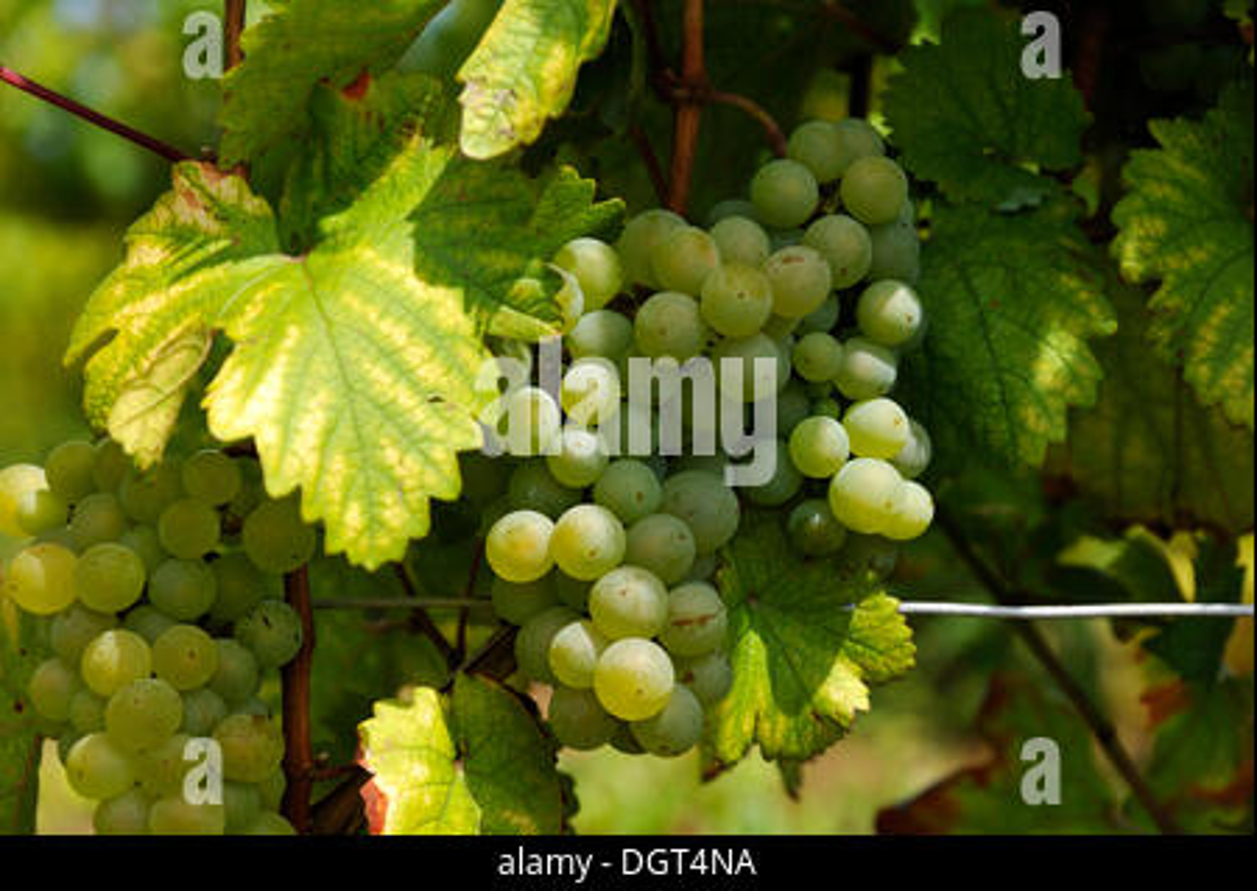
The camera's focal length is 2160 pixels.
[request] What length does the green grape at column 702, row 506 have?
[reply] 17 mm
[request] what length is the bunch of green grapes at column 677, row 509
[reply] 139 mm
[request] How wide is the bunch of green grapes at column 677, row 509, for grasping purposes?
[reply] 81 mm
